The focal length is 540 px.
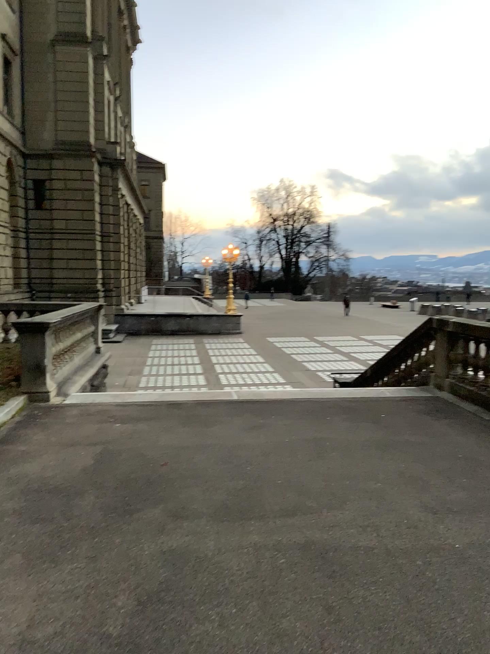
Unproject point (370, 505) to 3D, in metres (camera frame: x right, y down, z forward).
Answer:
(0.91, 1.34, 3.92)

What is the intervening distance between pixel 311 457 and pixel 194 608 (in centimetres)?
244

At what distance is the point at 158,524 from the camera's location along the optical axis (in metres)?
3.59

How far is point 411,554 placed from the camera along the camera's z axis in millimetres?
3242

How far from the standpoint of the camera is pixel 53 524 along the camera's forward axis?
11.7ft

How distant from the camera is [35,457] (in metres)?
4.80

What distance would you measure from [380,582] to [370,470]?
68.7 inches

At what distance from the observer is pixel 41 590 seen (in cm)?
280

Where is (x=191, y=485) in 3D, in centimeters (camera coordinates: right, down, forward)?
(-41, 130, 426)

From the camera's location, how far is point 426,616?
2658 mm

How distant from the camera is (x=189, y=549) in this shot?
3.26 m

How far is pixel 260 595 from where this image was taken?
9.20 feet

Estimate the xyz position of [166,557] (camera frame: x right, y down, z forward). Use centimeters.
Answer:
(-46, 138, 316)

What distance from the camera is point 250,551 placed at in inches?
128
